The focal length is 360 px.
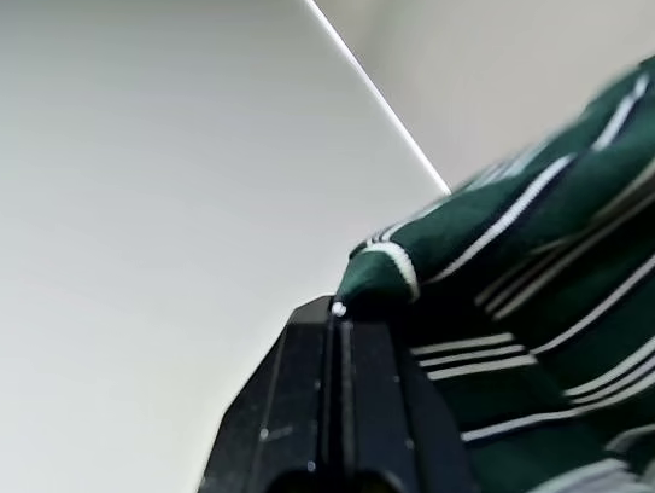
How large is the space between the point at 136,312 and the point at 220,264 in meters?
0.144

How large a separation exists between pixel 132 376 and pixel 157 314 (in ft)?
0.293

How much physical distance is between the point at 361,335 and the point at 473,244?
1.39 inches

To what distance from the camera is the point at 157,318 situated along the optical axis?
1.754ft

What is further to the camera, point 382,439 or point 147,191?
point 147,191

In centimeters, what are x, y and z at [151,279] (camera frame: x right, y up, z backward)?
(-26.7, -5.1, -55.7)

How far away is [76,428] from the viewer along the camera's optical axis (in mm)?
439

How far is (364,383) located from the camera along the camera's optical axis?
6.2 cm

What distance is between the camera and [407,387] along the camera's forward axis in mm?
63

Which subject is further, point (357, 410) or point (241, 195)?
point (241, 195)

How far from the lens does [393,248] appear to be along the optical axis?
8.1 cm

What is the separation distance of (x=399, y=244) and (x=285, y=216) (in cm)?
64.0

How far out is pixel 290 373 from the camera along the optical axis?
6.4cm

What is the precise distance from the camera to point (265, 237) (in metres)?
0.676

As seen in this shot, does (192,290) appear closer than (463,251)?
No

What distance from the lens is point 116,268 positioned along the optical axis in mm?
546

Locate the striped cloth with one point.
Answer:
(569, 311)

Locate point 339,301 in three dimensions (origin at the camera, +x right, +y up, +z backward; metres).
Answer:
(0.003, -0.012, -0.078)
